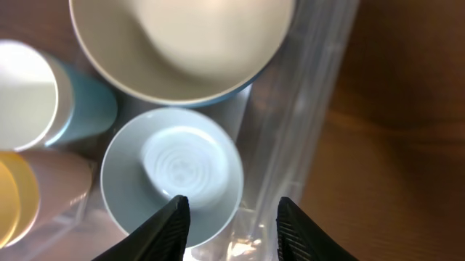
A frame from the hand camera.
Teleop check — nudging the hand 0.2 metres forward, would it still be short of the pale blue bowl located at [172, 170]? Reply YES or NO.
NO.

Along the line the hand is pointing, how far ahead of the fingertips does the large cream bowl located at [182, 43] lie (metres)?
0.182 metres.

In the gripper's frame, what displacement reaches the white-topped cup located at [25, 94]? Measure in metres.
Left: 0.152 metres; up: 0.023 metres; forward: 0.094 metres.

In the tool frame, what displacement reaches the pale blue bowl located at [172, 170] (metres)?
Left: 0.062 metres; down: 0.072 metres; forward: 0.136 metres.

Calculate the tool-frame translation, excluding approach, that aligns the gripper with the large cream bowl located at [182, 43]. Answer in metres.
Left: 0.050 metres; up: 0.051 metres.

